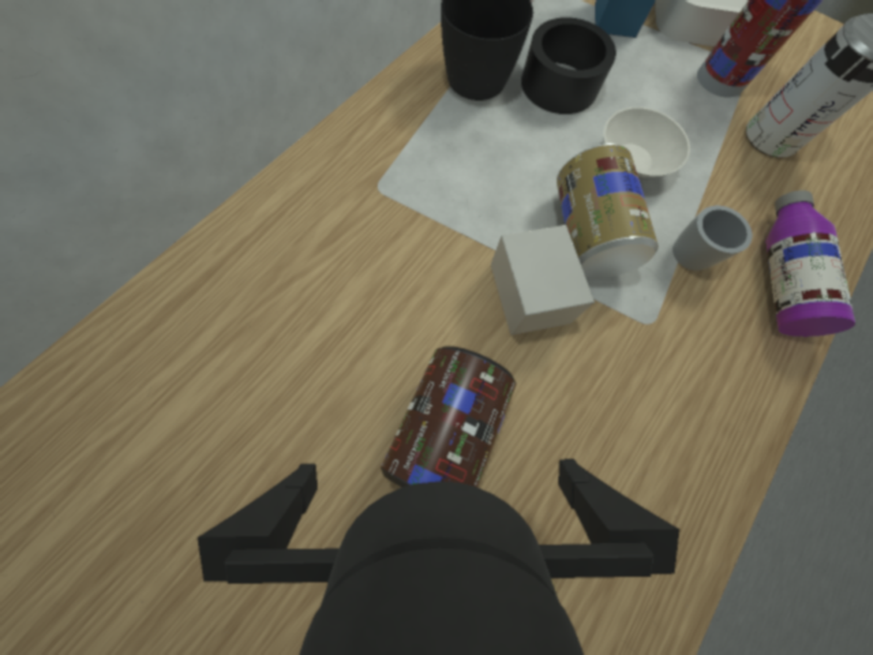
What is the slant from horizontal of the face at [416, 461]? 21 degrees
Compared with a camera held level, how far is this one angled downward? 71 degrees
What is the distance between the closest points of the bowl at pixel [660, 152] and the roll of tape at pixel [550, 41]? 42 mm
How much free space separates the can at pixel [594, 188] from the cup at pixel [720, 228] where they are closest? 47 mm
